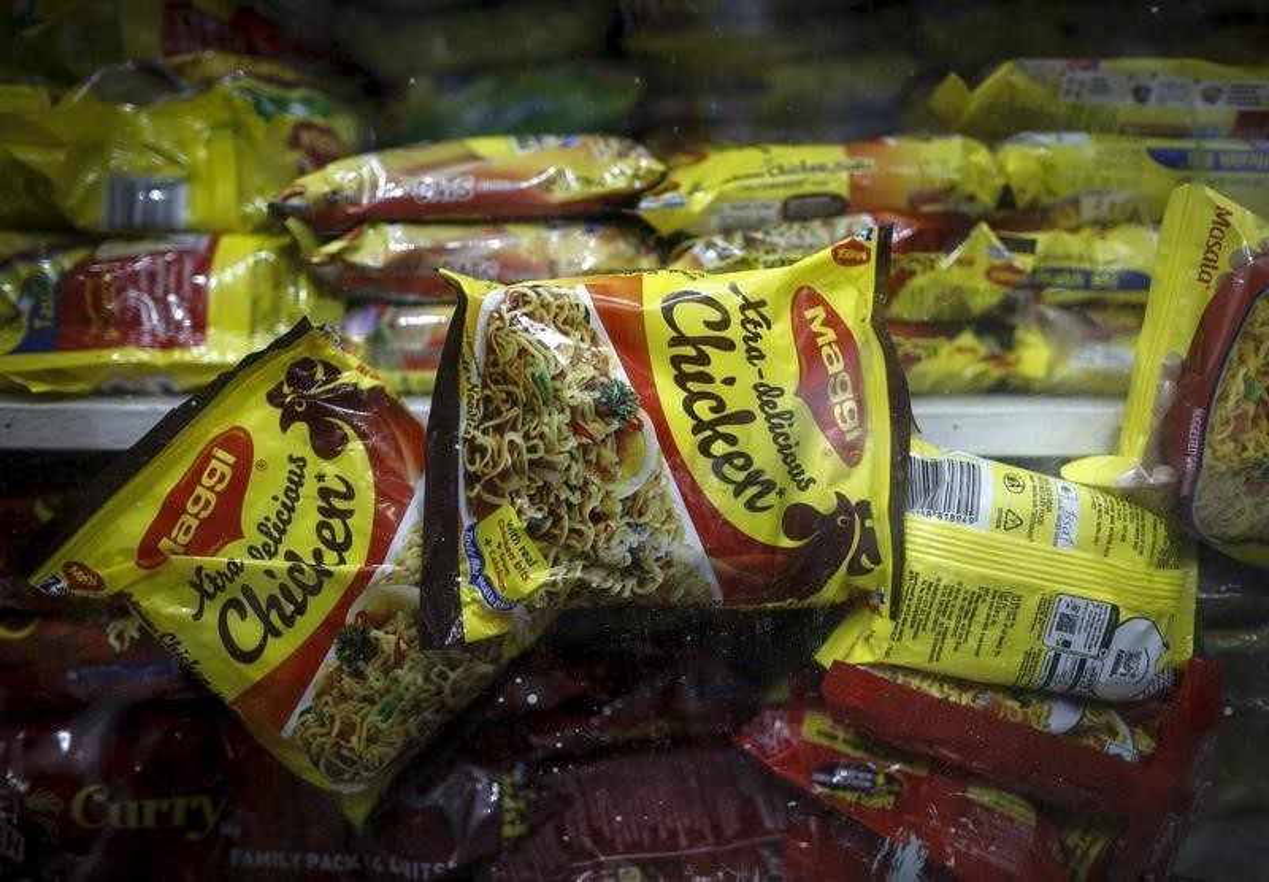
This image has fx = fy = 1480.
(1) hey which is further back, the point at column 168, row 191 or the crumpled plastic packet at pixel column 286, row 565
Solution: the point at column 168, row 191
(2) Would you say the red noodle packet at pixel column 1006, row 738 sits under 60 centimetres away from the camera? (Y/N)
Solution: Y
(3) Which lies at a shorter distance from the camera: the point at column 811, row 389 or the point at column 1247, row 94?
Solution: the point at column 811, row 389
